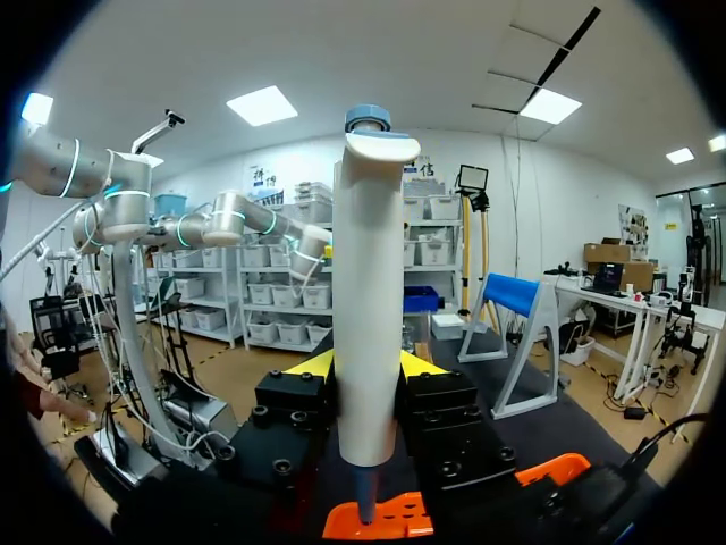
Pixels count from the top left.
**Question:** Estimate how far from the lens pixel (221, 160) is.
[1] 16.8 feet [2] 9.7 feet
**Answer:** 2

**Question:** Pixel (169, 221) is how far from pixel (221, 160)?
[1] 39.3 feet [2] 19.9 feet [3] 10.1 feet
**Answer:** 3

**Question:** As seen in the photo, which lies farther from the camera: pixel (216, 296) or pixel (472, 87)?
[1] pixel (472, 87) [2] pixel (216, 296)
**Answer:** 2

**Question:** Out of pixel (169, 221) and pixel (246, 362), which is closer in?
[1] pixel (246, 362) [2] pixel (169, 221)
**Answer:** 2

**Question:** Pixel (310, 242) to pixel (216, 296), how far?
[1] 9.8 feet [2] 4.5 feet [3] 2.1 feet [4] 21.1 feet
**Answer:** 1

